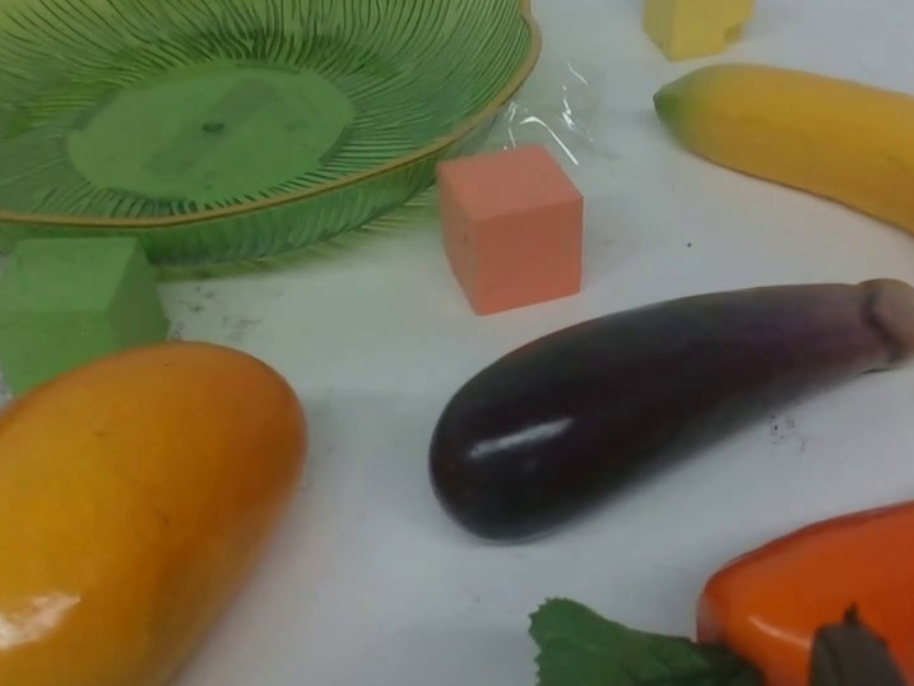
To fit around the pink cube near <513, 202>, the fingers should spread 4.4 cm.
